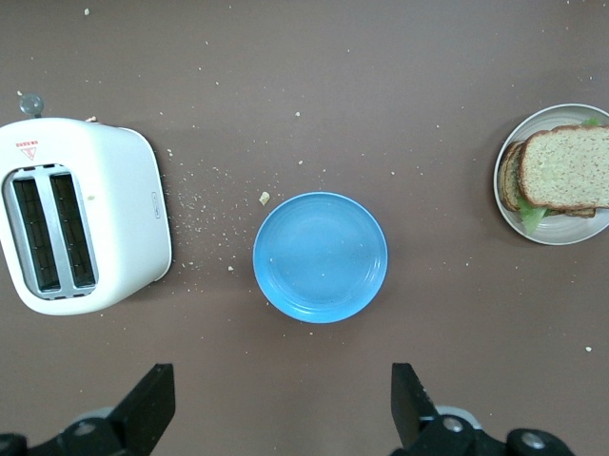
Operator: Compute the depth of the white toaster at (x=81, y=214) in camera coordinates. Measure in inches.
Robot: Roughly 16in from the viewpoint.
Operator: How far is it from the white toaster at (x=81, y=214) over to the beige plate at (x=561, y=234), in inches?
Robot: About 25in.
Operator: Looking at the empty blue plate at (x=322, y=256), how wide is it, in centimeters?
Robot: 20cm or so.
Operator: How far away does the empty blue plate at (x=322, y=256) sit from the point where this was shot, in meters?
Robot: I'd say 0.56m.
